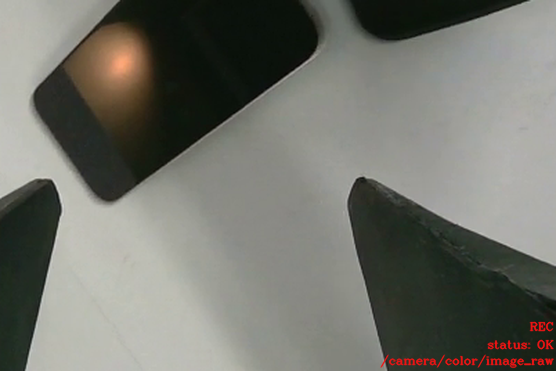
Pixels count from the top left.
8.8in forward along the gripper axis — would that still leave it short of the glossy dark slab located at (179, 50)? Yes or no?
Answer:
no
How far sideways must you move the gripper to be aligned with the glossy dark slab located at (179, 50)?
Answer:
left: 0.3in
